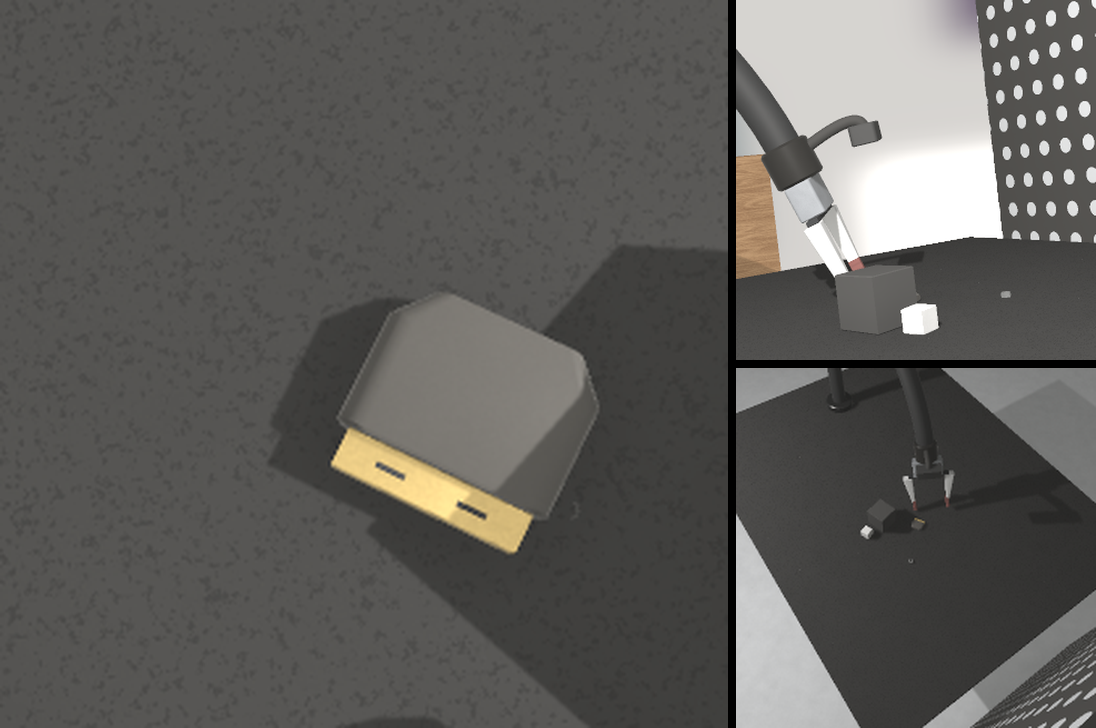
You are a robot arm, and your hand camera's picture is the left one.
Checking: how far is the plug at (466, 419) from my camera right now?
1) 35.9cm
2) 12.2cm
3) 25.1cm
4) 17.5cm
4
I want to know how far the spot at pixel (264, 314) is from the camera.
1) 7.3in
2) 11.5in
1
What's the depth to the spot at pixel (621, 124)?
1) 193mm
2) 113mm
1
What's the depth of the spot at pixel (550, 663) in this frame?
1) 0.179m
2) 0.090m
1
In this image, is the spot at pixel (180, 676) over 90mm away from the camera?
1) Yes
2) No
1
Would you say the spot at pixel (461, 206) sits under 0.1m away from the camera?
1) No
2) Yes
1
